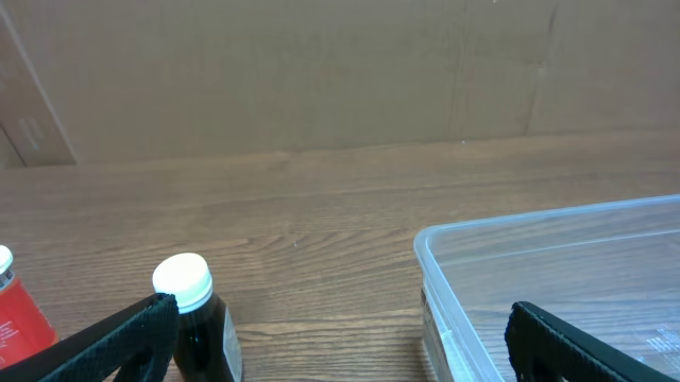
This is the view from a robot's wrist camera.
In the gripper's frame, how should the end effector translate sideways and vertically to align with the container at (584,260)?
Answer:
right by 19.6 centimeters, then down by 9.8 centimeters
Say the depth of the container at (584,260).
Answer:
27.4 centimeters
